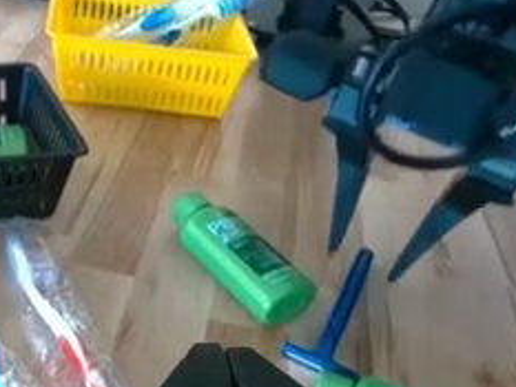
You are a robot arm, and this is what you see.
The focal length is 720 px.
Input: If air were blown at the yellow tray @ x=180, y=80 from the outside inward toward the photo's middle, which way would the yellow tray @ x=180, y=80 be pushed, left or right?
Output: right
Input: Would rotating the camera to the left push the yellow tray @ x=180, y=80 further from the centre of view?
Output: no
